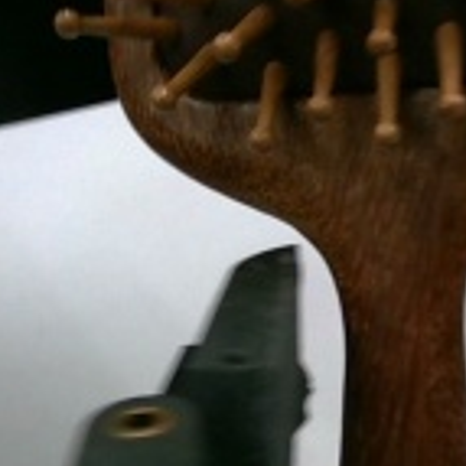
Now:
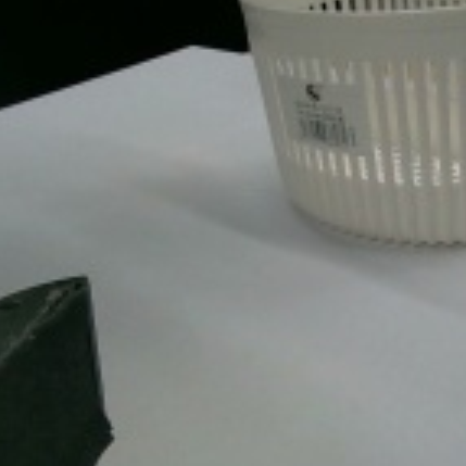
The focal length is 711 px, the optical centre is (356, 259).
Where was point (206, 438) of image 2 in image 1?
out of view
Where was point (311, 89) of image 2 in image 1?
out of view
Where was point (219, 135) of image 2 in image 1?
out of view
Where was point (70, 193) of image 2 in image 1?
hidden
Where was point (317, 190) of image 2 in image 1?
out of view
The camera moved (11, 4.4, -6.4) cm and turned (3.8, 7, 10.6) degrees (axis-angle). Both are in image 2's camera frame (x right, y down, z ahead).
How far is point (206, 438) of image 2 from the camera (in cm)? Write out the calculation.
Same point in image 1: out of view, so can't triangulate
Estimated depth ≈ 22.0 cm
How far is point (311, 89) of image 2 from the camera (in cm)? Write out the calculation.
Same point in image 1: out of view, so can't triangulate
Estimated depth ≈ 28.7 cm
